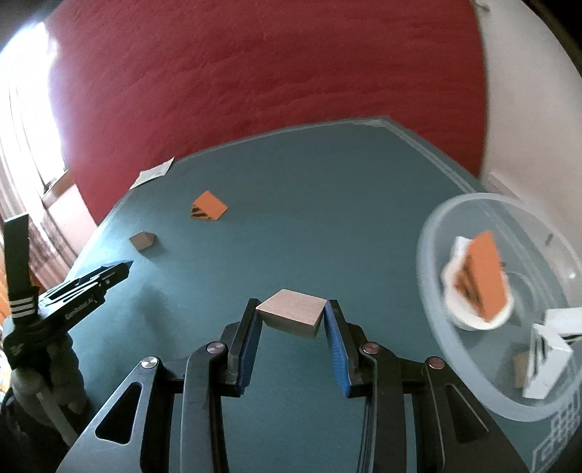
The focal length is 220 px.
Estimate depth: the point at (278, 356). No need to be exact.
0.14 m

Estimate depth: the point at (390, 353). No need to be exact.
0.07 m

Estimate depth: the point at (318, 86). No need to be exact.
0.47 m

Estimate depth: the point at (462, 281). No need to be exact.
0.11 m

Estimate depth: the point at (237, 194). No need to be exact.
0.31 m

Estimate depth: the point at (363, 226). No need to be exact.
0.21 m

